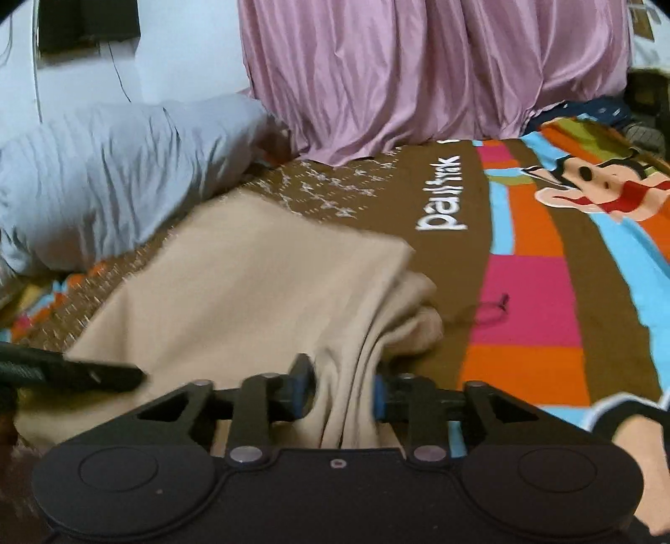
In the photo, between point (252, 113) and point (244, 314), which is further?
point (252, 113)

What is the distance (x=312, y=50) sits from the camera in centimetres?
91.8

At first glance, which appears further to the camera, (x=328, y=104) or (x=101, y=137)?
(x=328, y=104)

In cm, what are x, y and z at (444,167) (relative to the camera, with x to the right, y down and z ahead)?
(23.3, -26.9, 62.8)

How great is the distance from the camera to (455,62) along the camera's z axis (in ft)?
2.717

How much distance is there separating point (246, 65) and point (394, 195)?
3.593ft

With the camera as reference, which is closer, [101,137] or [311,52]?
[101,137]

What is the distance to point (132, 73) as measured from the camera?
1205 mm

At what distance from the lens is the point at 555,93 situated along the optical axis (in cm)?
78.4

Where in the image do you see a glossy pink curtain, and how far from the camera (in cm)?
[419, 75], 83.9 cm

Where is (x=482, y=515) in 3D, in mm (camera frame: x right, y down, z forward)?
(23, 37, 37)

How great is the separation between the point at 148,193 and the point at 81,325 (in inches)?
17.47

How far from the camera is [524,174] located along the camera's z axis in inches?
20.38

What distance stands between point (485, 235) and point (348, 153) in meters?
0.613

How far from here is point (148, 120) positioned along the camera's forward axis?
0.716 meters

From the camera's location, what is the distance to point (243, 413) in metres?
0.069

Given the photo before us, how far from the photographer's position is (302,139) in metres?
1.210

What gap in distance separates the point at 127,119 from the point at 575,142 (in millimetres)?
1249
